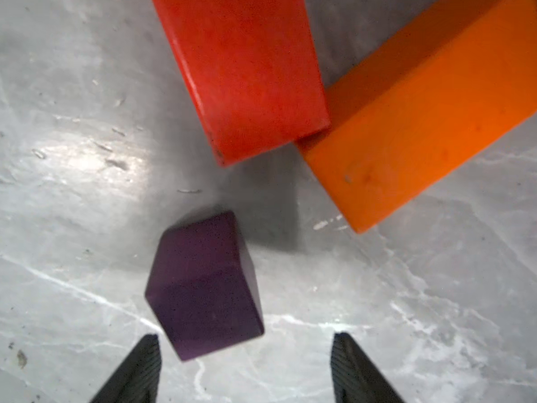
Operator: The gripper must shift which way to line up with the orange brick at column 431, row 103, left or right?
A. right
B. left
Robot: A. right
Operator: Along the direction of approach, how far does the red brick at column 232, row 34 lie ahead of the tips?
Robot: 0.7 cm
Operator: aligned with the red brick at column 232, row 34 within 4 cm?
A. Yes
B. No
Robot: B. No
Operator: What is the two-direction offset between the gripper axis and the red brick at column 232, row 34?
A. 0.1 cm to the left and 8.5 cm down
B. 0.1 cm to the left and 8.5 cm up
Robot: B. 0.1 cm to the left and 8.5 cm up
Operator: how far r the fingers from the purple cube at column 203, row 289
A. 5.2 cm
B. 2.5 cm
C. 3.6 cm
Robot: B. 2.5 cm
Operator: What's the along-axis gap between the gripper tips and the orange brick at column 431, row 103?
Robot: 1.4 cm
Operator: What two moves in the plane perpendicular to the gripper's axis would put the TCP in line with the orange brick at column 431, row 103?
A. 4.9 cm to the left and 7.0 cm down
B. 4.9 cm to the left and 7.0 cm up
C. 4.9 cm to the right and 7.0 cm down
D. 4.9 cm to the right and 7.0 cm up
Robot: D. 4.9 cm to the right and 7.0 cm up
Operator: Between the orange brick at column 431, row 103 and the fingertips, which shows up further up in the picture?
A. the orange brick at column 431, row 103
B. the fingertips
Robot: A. the orange brick at column 431, row 103
